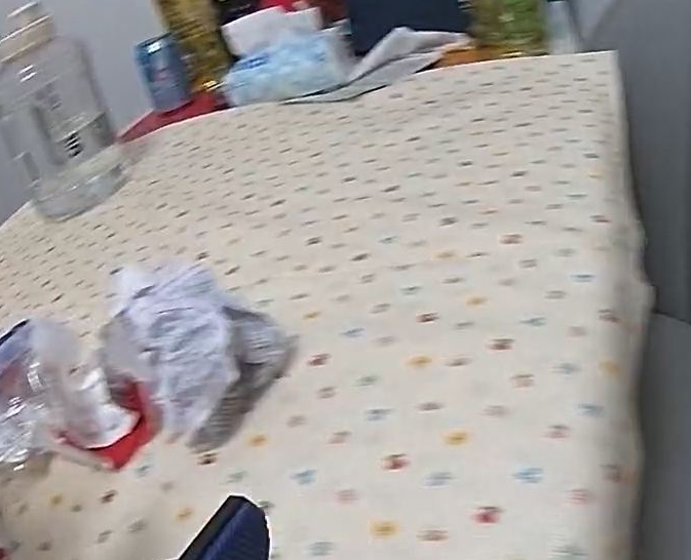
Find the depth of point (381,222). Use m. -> Its depth is about 0.402m.
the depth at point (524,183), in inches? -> Roughly 15.5in from the viewpoint.
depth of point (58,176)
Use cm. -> Close to 61.0cm.
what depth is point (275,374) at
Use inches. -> Point (275,374) sits about 12.1in away.
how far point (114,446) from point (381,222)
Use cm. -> That's roughly 21.2cm.
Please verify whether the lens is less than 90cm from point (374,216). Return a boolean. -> true
